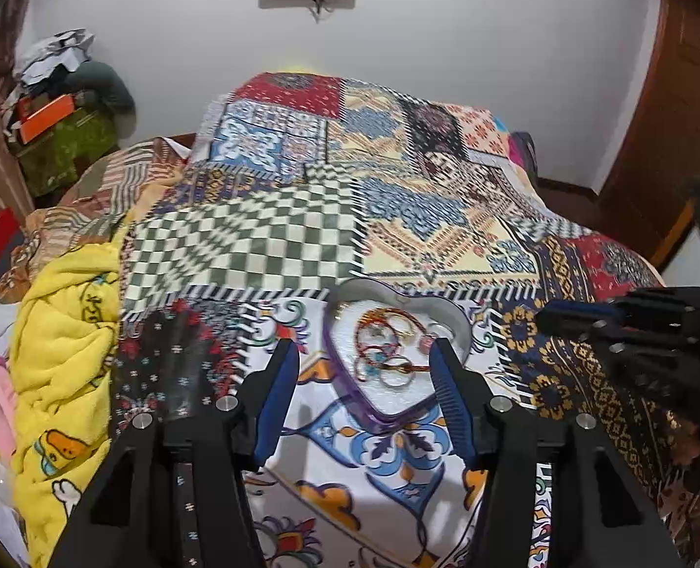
(1) How far from the camera would you say pixel 539,188 is?
Options: 101.5 cm | 161.9 cm
Solution: 161.9 cm
(2) How far from the camera would you say pixel 116,200 is?
Options: 61.7 cm | 43.2 cm
Solution: 61.7 cm
(3) How far from the camera would you say pixel 239,281 is?
Options: 22.6 cm | 46.0 cm
Solution: 22.6 cm
(4) How far from the camera would you say pixel 382,41 is?
Options: 153.6 cm | 100.7 cm
Solution: 100.7 cm
(5) How far from the camera would you say pixel 504,63 is?
Options: 50.6 cm | 24.4 cm | 105.1 cm | 218.5 cm
Solution: 105.1 cm
(6) How far from the camera would you say pixel 188,263 is?
Options: 14.7 cm | 8.8 cm | 24.5 cm
Solution: 24.5 cm
(7) Tell me if pixel 276,57 is beyond 40 cm from the camera.
Options: No | Yes
Solution: Yes
(8) Any idea how far pixel 539,188 is from pixel 276,57?
Options: 173.0 cm | 285.6 cm
Solution: 173.0 cm
